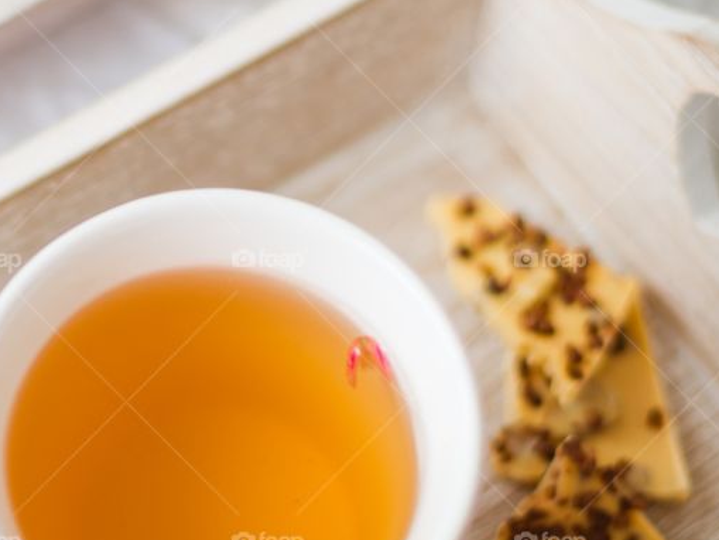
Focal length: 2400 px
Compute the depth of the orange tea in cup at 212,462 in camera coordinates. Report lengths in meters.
0.472
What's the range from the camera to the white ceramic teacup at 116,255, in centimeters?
44.4
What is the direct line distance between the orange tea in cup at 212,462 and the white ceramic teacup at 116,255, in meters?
0.054
